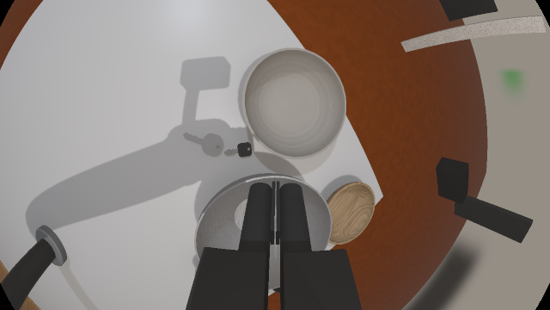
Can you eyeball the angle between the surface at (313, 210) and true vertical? 28 deg
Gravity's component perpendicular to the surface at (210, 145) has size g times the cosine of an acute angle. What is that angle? 0 deg
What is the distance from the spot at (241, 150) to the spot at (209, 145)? 4.2 centimeters
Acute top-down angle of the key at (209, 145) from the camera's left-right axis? 22 deg
